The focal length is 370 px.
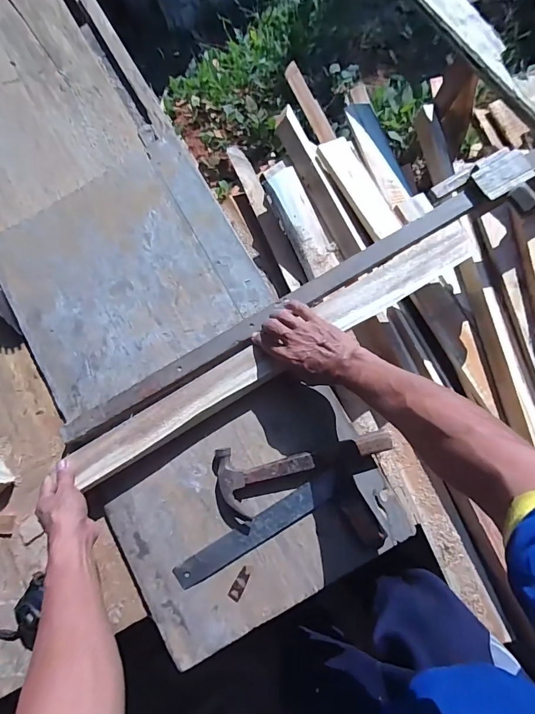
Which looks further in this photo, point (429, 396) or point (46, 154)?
point (46, 154)

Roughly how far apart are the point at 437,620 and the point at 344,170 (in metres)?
0.827

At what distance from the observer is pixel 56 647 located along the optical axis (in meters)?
0.347

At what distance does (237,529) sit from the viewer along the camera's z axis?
1.842 ft

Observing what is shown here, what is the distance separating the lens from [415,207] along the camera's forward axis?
766mm

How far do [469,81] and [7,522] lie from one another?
1197mm

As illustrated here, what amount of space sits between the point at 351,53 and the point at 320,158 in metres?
0.848

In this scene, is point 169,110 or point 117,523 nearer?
point 117,523

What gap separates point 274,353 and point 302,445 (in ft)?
0.512

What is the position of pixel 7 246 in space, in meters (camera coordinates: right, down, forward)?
(-0.487, -0.206, 0.691)

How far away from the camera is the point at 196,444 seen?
588mm

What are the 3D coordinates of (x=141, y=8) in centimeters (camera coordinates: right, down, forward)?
(-53.1, -147.4, 156.3)

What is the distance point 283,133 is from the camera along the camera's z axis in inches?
31.53

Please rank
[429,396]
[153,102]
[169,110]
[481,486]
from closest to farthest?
[481,486]
[429,396]
[153,102]
[169,110]

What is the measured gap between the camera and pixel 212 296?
2.054 ft

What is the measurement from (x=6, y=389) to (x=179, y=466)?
1.123 feet

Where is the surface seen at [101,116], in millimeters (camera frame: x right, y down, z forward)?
(-324, -469, 722)

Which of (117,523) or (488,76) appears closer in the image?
(117,523)

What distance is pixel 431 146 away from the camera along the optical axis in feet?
2.506

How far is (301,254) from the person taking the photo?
776 millimetres

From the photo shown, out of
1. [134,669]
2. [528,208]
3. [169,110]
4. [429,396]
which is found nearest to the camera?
[429,396]

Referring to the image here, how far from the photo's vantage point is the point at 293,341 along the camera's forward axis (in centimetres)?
50.8

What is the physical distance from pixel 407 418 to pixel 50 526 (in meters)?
0.459
